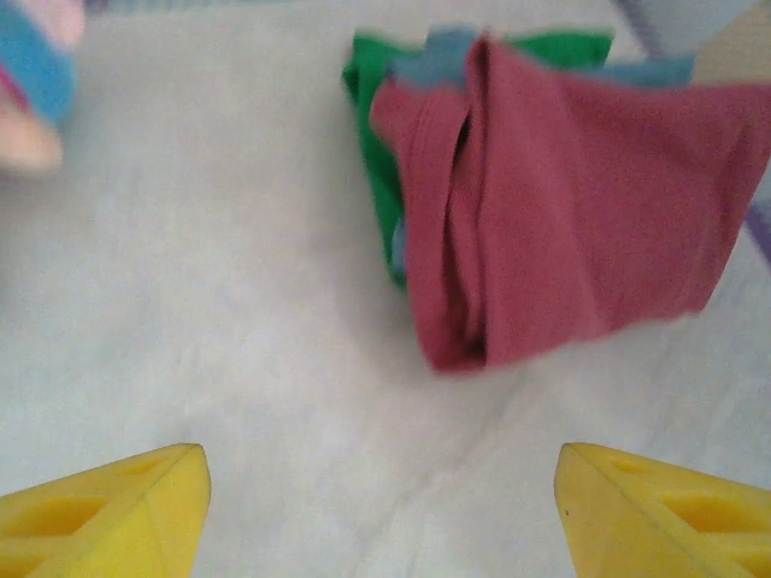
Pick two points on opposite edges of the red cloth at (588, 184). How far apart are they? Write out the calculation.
Physical span ≈ 15.5 cm
Edge pixels: (564, 72), (619, 327)
Span in the image = √((619 − 564)² + (327 − 72)²) = 261 px
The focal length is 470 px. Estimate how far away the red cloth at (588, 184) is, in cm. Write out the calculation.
Distance = focal length × physical span / span in the image = 470 × 15.5 / 261 = 27.9 cm
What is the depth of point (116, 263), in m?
0.247
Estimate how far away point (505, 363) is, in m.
0.247
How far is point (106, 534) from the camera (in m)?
0.060
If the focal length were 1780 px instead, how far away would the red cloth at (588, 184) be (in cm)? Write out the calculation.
Distance = focal length × physical span / span in the image = 1780 × 15.5 / 261 = 105.7 cm
